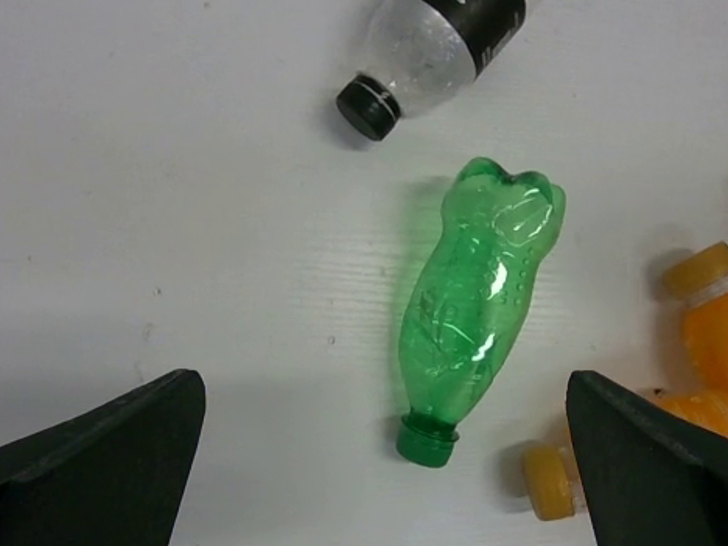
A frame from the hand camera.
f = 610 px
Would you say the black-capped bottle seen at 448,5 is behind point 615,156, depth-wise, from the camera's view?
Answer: No
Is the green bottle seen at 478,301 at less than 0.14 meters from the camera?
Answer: No
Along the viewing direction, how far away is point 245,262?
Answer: Around 0.32 meters
